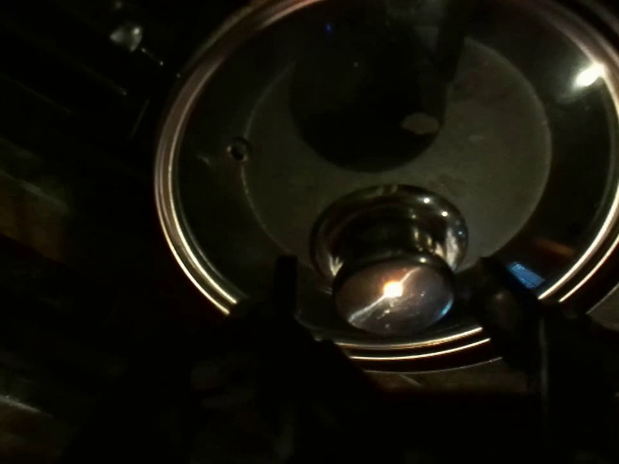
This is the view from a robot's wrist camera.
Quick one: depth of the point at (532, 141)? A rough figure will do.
around 211 millimetres
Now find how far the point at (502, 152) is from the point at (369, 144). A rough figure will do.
around 60 millimetres
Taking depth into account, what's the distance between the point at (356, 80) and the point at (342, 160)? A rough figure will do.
around 40 millimetres
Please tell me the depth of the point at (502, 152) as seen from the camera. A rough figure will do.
around 216 millimetres
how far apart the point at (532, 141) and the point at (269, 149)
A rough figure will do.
around 116 millimetres
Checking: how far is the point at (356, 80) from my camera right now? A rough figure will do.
around 194 millimetres
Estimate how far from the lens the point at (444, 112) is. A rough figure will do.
around 205 millimetres
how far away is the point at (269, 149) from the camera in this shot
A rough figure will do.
around 214 millimetres
